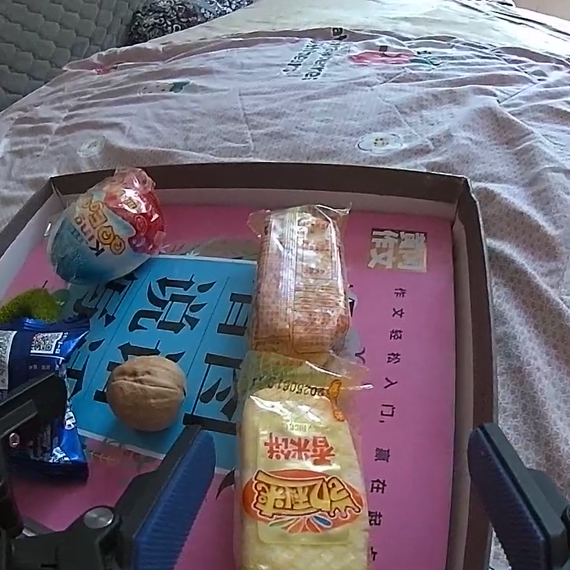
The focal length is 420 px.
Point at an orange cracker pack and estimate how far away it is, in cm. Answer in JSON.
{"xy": [299, 285], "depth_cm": 17.8}
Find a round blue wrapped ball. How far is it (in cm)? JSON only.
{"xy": [107, 233], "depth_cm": 19.4}
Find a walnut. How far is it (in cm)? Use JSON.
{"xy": [144, 391], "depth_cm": 14.7}
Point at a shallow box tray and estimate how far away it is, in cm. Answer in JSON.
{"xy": [476, 319], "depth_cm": 17.6}
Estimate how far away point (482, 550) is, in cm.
10.7
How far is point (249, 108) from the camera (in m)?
0.34
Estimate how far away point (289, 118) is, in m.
0.33
